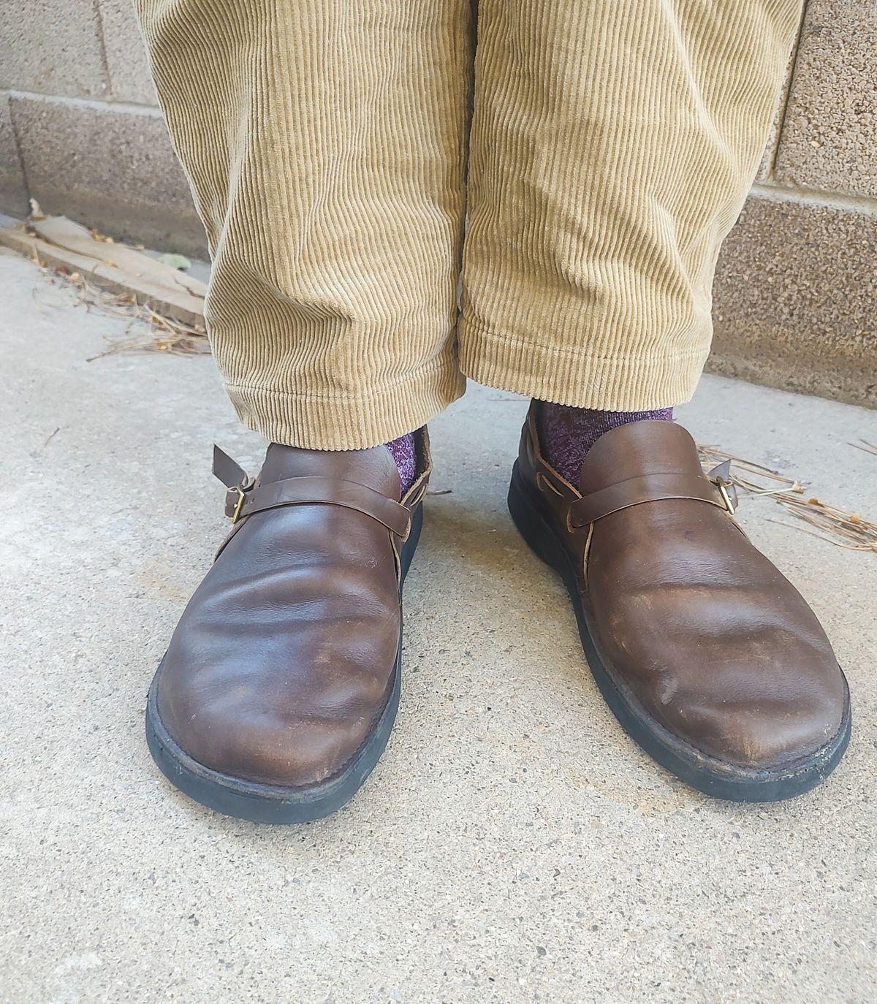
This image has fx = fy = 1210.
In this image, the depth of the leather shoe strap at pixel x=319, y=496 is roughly 58.6cm.
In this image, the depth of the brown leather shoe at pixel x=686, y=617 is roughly 56.2cm.
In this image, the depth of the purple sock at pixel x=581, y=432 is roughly 64.7cm.
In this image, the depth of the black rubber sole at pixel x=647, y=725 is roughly 55.0cm.
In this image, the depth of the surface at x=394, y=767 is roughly 55.1cm.
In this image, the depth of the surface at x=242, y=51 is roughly 52.1cm.
